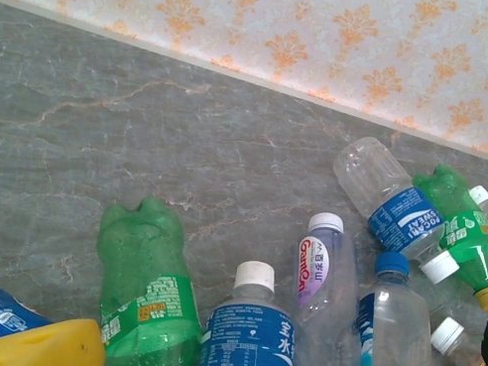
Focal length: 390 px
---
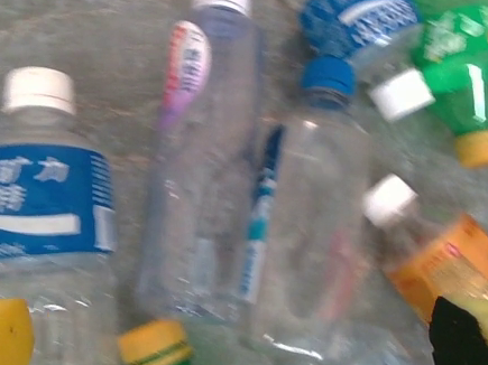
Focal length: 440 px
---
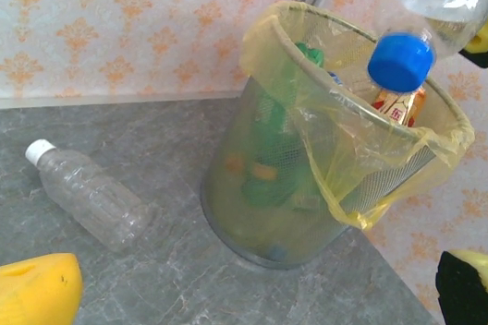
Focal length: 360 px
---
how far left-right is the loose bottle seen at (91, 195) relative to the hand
181 mm to the left to line up with the loose bottle seen at (91, 195).

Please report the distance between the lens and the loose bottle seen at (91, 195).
That's 396 mm.

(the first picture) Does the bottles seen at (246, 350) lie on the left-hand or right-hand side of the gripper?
I'd say left.

